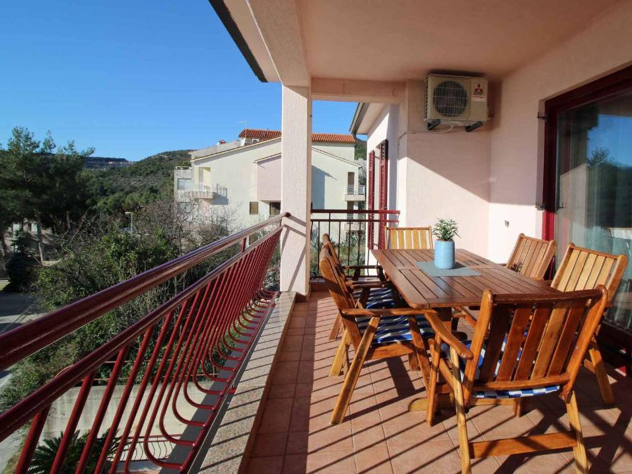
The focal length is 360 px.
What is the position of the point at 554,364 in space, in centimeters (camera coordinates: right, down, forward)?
(96, 52, 144)

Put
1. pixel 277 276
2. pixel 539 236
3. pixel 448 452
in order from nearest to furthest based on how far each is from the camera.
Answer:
pixel 448 452 < pixel 539 236 < pixel 277 276

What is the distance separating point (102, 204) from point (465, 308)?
75.7ft

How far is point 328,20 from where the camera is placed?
2838 mm

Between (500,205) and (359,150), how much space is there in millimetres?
28450

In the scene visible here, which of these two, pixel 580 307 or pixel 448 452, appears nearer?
pixel 580 307

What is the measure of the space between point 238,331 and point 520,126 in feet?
10.9

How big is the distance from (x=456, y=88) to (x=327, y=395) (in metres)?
3.35

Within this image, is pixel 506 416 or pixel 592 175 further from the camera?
pixel 592 175

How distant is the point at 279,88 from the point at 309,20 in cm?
109

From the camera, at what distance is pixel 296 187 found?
3.79 metres

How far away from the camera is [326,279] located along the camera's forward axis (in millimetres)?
1888

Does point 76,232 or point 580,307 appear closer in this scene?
point 580,307

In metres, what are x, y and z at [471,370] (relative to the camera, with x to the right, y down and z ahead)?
(0.61, 0.52, 1.40)

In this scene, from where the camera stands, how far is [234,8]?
2629mm

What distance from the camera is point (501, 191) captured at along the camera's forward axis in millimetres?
3972

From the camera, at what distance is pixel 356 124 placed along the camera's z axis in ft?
23.3

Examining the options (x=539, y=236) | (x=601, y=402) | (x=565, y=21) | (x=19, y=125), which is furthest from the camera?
(x=19, y=125)

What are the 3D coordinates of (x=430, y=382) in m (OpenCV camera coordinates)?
(0.57, 0.72, 1.78)

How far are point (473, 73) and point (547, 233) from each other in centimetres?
189

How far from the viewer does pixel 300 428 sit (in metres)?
1.80

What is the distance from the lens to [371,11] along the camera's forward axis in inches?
106

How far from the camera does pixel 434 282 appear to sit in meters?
2.10
